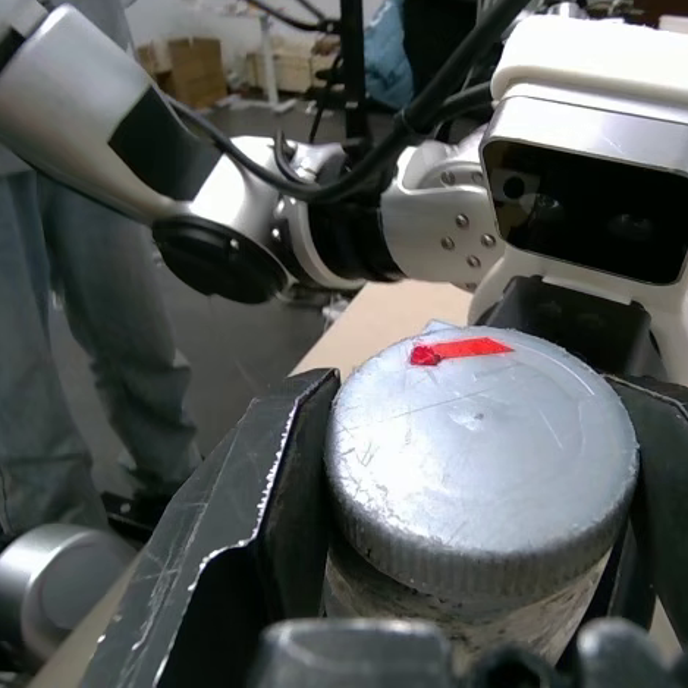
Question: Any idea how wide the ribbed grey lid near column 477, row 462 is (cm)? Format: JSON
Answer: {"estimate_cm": 4.2}

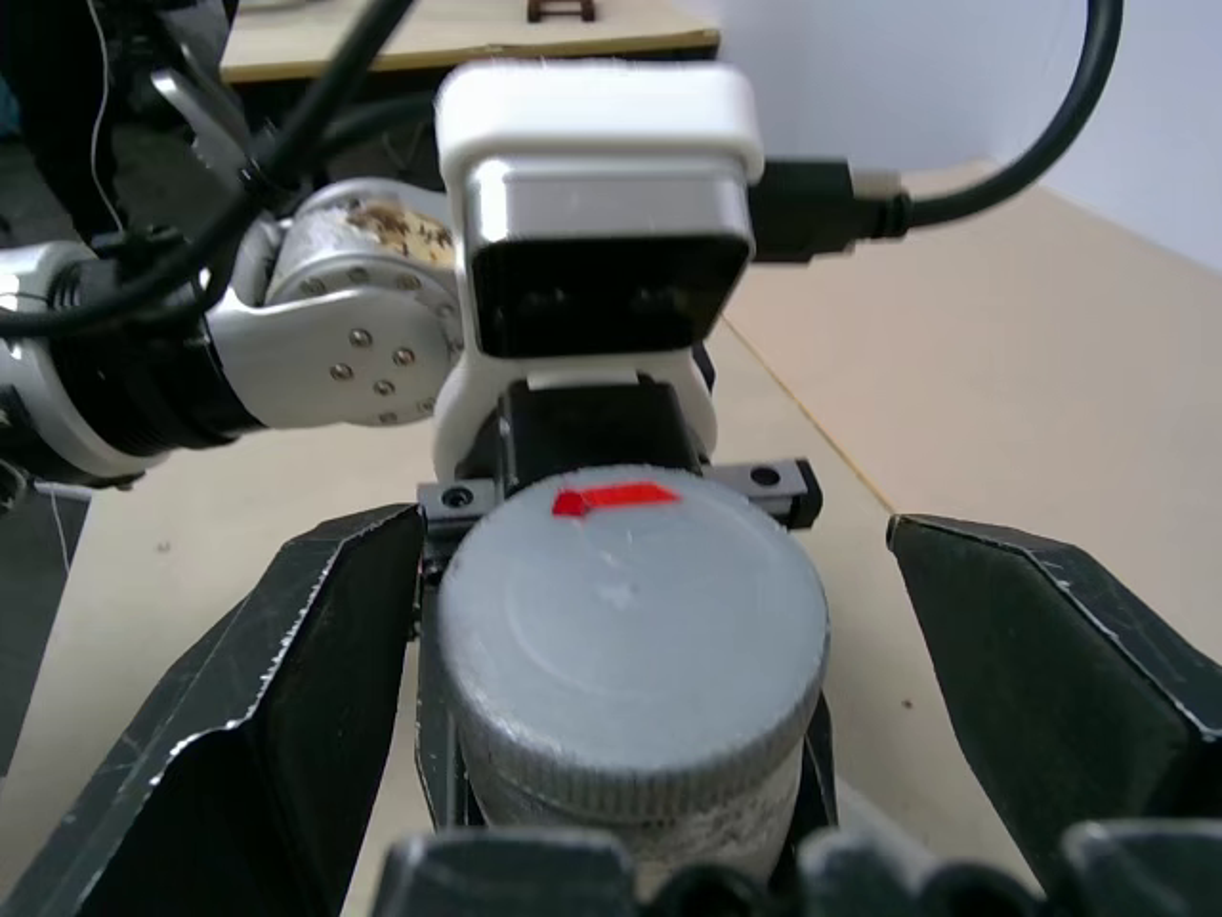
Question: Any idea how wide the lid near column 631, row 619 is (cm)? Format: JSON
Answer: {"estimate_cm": 4.5}

